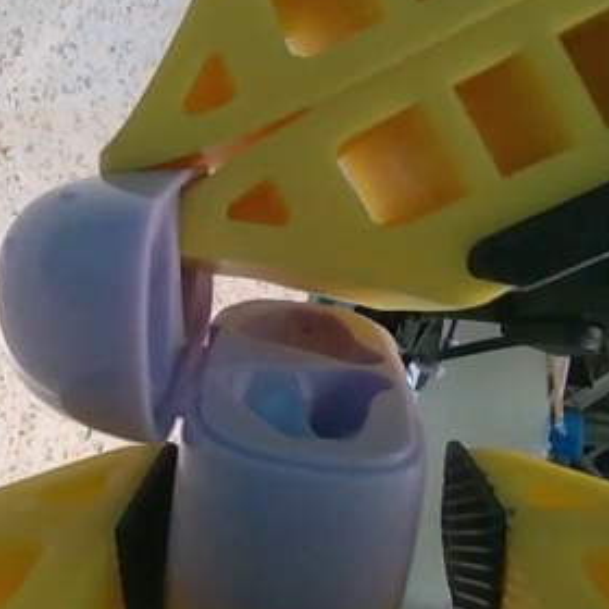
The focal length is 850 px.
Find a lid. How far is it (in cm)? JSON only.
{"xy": [101, 305], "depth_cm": 7.1}
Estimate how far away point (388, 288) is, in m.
0.082
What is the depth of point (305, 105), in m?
0.082
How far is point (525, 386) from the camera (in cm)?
80.7
